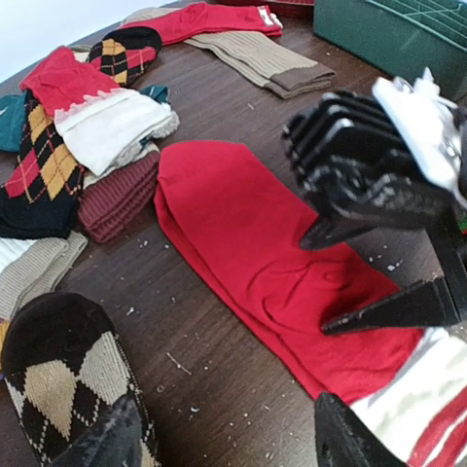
Which half of the photo would a careless crop have to discard to lose the part of the green tray located at (x=404, y=36), right or left?
A: right
B: left
-> A: right
If the arms must not cross, with one working from the image's left and the other from its right, which object goes to the left arm, the red sock located at (x=235, y=223) or the argyle sock located at (x=66, y=370)?
A: the argyle sock
B: the red sock
-> A: the argyle sock
If the red sock located at (x=235, y=223) and the argyle sock located at (x=66, y=370) were both pushed rightward across the camera's view, which of the red sock located at (x=235, y=223) or the argyle sock located at (x=66, y=370) would be in the lead?
A: the argyle sock
B: the red sock
-> B: the red sock
If this picture were rotated 90 degrees counterclockwise, which of the argyle sock located at (x=66, y=370) or the red sock located at (x=235, y=223) would be further left?
A: the red sock
B: the argyle sock
-> A: the red sock
